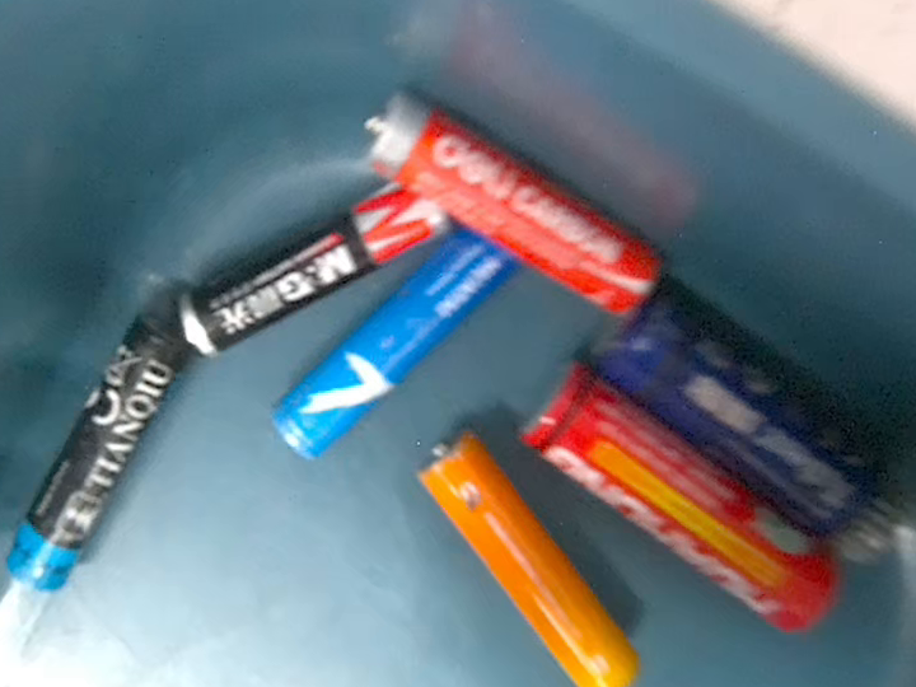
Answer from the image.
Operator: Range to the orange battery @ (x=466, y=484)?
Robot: Maybe 130 mm.
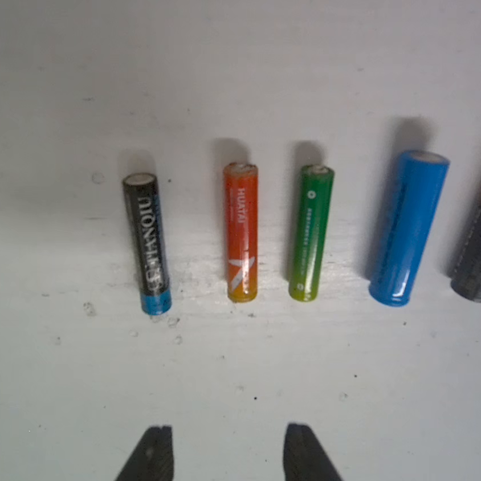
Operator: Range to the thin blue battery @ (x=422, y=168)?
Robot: Maybe 113 mm.
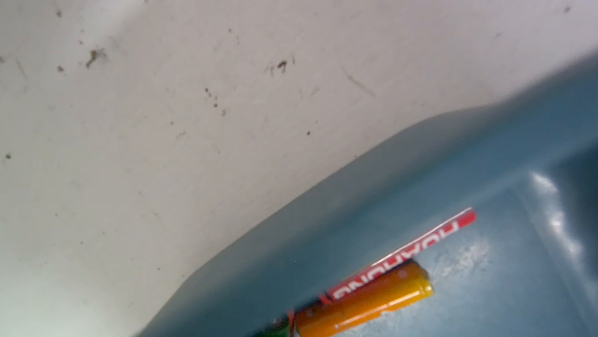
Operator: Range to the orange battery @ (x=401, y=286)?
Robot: Maybe 84 mm.
